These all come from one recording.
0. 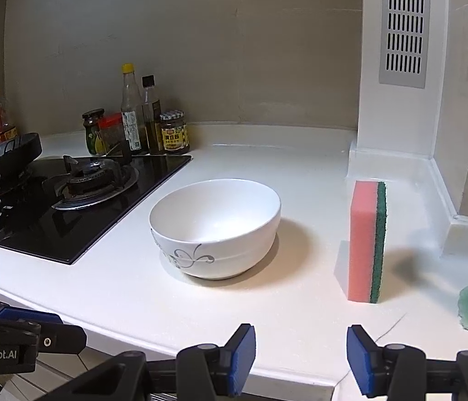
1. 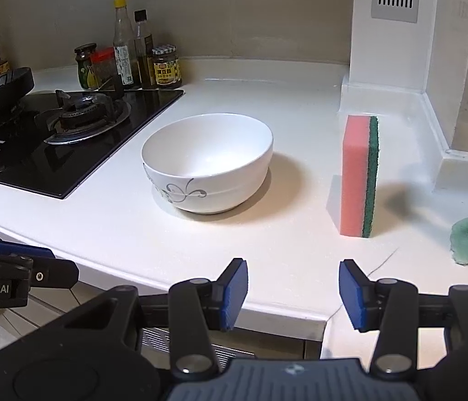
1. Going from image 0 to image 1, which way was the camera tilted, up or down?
Down
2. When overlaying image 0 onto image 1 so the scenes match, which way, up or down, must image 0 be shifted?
Up
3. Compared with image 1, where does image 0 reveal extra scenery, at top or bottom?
Top
